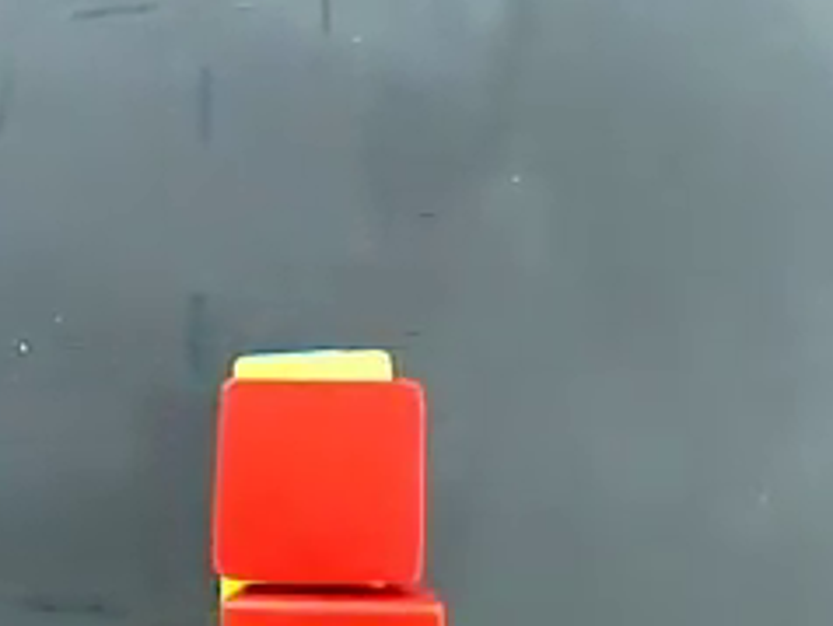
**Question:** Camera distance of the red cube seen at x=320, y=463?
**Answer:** 9.8 cm

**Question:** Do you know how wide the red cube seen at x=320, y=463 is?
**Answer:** 2.7 cm

